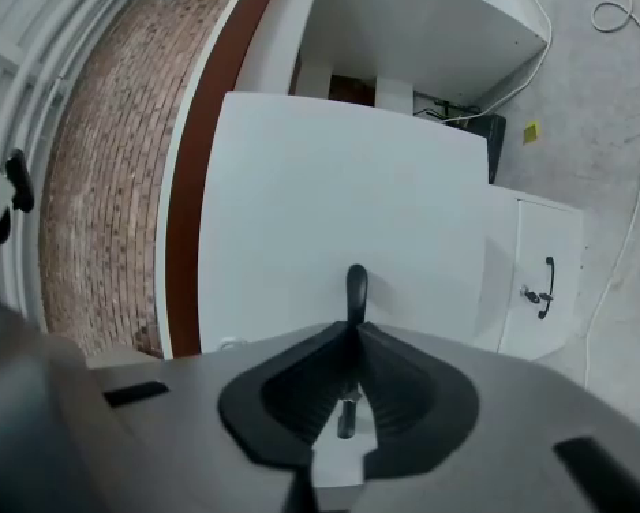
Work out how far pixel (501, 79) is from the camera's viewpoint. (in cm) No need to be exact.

It's roughly 36 cm from the lens.

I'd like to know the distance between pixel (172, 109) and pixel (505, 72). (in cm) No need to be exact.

Roughly 135 cm in a straight line.

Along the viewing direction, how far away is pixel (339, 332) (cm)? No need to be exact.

Pixel (339, 332) sits about 10 cm away.

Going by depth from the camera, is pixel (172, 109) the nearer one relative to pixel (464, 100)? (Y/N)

N.

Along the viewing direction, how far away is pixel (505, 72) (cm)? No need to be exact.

Looks like 33 cm.

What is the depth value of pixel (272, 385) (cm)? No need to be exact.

Looks like 6 cm.

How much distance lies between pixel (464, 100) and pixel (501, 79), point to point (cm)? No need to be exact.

Just about 17 cm.

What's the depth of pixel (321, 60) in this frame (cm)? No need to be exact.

Its depth is about 52 cm.

